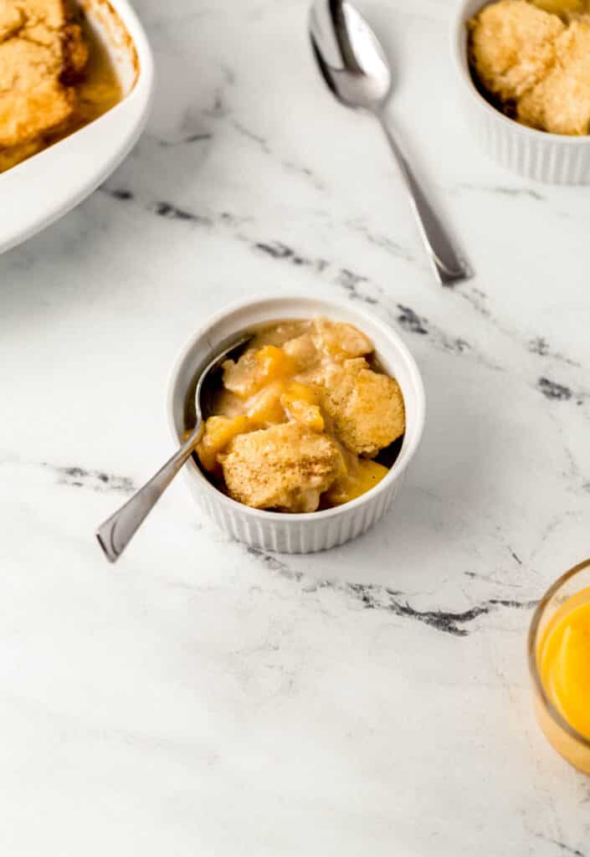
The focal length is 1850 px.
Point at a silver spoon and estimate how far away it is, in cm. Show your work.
Pixel: (163, 478)
Edges: (106, 557), (245, 334)
Span in pixels = sqrt((245 - 106)**2 + (557 - 334)**2) = 263 px
Real span ~ 9.5 cm
Depth = focal length * real span / span in pixels = 1850 * 9.5 / 263 = 66.8 cm
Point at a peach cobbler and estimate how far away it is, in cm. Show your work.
Pixel: (301, 419)
Edges: (220, 488), (371, 356)
Span in pixels = sqrt((371 - 220)**2 + (488 - 356)**2) = 201 px
Real span ~ 7.5 cm
Depth = focal length * real span / span in pixels = 1850 * 7.5 / 201 = 69.0 cm
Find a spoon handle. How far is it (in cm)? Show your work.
Pixel: (428, 223)
Edges: (379, 113), (456, 281)
Span in pixels = sqrt((456 - 379)**2 + (281 - 113)**2) = 185 px
Real span ~ 7.8 cm
Depth = focal length * real span / span in pixels = 1850 * 7.8 / 185 = 78.0 cm
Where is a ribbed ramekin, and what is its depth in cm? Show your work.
Pixel: (312, 522)
Edges: (284, 298), (310, 550)
Span in pixels = sqrt((310 - 284)**2 + (550 - 298)**2) = 253 px
Real span ~ 9.6 cm
Depth = focal length * real span / span in pixels = 1850 * 9.6 / 253 = 70.2 cm
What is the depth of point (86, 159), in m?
0.754
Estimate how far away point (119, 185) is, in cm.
80.9
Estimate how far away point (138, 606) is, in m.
0.711
